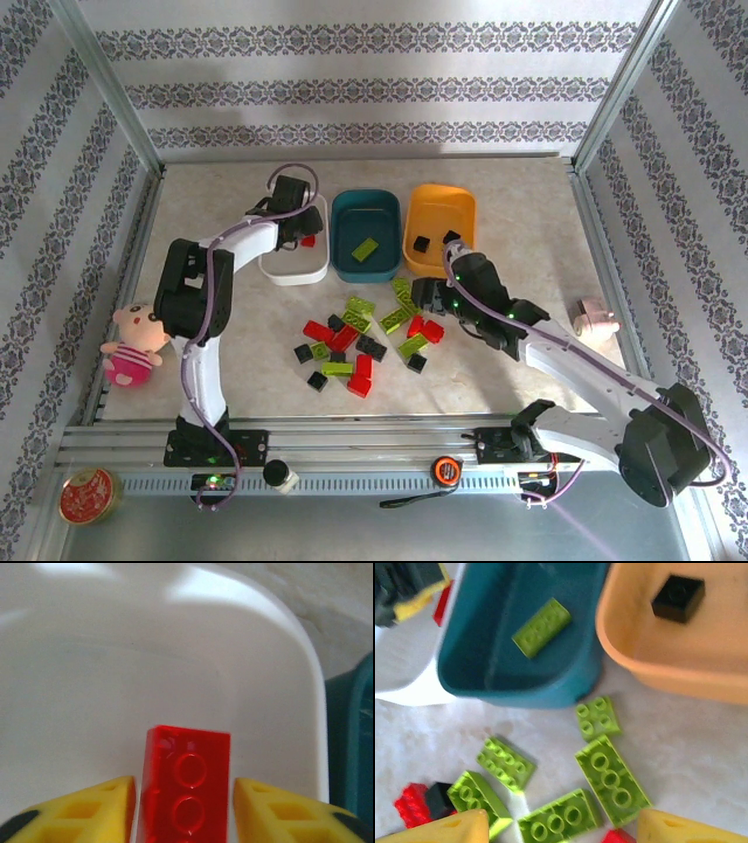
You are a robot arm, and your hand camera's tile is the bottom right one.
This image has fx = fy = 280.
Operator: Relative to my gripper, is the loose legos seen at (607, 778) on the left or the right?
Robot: I'd say right.
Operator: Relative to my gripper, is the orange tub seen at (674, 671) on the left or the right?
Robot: I'd say right.
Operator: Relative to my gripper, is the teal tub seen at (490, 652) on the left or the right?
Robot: I'd say left.
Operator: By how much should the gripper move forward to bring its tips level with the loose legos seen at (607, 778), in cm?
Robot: 10.3cm ahead.
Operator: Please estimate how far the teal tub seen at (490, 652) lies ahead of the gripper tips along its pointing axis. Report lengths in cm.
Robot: It's 25.9cm.
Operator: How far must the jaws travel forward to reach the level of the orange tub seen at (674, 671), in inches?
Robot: About 3.8in, forward only.
